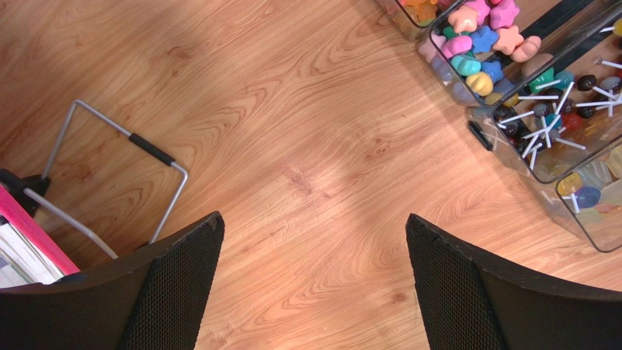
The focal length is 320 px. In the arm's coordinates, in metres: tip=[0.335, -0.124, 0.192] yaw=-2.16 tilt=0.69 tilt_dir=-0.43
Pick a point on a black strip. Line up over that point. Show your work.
Black strip: at (137, 140)
Where the gripper would land: (338, 162)
Gap right in the picture ~ -0.219 m
Gap up in the picture ~ 0.022 m
Picture right, in the arm's axes = (cos(yaw), sin(yaw)) = (cos(-2.16), sin(-2.16)) = (-0.556, -0.831)
Picture up, in the arm's axes = (-sin(yaw), cos(yaw)) = (0.831, -0.556)
Move = gap right * picture right + gap up * picture up = -0.219 * (-0.556, -0.831) + 0.022 * (0.831, -0.556) = (0.140, 0.170) m
Target = tip + move = (0.335, -0.124) + (0.140, 0.170) = (0.475, 0.046) m
Length of the move = sqrt(0.140**2 + 0.170**2) = 0.220 m
Already lined up (within 0.02 m)? 0.220 >= 0.02, so no
